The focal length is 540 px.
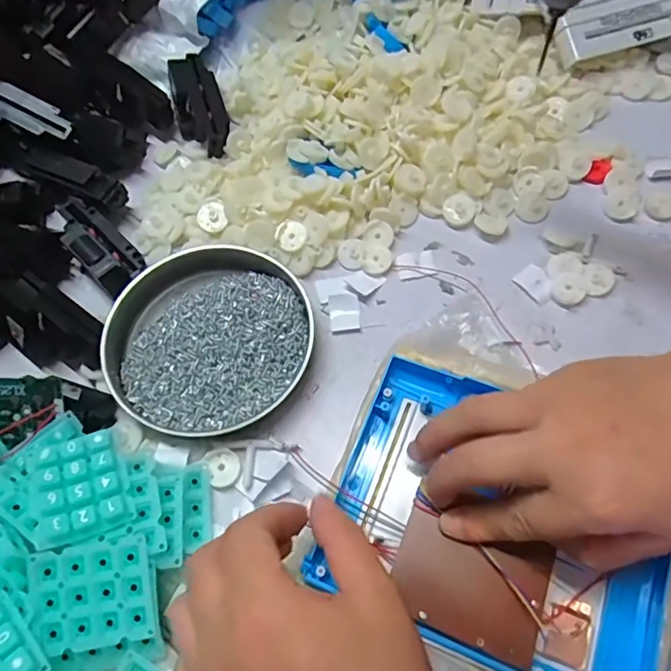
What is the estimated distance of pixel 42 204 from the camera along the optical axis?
0.436m

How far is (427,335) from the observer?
0.351 metres

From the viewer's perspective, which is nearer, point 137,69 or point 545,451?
point 545,451

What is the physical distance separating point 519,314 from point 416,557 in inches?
7.10

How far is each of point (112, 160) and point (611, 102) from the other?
411mm

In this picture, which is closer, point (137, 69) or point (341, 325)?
point (341, 325)

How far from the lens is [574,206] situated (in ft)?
1.323

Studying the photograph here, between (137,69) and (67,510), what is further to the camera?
(137,69)

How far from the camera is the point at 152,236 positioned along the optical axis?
1.360 feet

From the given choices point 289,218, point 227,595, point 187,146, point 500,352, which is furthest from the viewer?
point 187,146

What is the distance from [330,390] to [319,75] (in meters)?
0.257

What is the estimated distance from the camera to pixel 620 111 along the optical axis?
44.0 cm

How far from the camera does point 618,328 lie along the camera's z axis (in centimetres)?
36.0

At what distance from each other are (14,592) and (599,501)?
28.3 centimetres

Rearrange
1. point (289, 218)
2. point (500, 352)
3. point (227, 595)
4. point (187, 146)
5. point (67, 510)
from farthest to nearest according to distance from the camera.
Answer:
point (187, 146) > point (289, 218) > point (500, 352) > point (67, 510) > point (227, 595)

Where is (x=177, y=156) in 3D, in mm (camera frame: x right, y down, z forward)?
(-135, -153, 462)

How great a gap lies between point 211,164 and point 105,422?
0.729ft

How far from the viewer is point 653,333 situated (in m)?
0.355

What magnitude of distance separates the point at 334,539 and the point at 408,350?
5.08 inches

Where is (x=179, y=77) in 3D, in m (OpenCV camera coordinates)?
(-0.129, -0.215, 0.450)

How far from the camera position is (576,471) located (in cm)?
21.9

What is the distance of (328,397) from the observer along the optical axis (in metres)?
0.357

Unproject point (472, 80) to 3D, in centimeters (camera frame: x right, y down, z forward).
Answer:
(10.9, -20.3, 43.1)
